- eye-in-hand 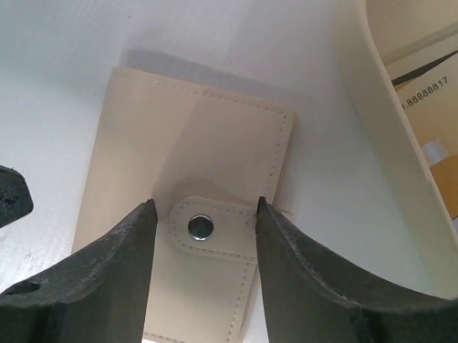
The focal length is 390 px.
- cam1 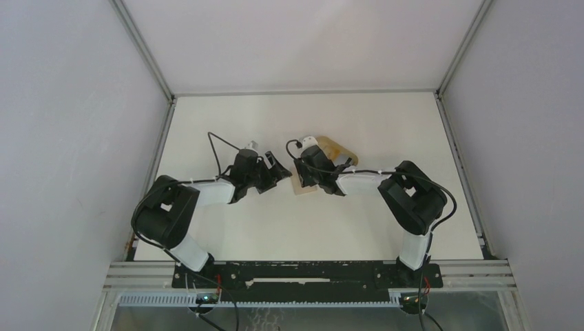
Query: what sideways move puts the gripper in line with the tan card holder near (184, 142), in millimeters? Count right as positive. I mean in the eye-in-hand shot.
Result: -8
